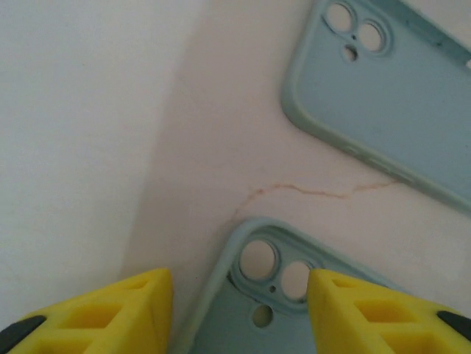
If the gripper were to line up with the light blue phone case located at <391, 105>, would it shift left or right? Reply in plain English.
I'd say right.
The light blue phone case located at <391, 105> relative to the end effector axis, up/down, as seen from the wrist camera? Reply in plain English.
About 44 millimetres up.
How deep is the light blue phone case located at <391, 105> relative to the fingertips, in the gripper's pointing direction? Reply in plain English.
The light blue phone case located at <391, 105> is 64 millimetres ahead.
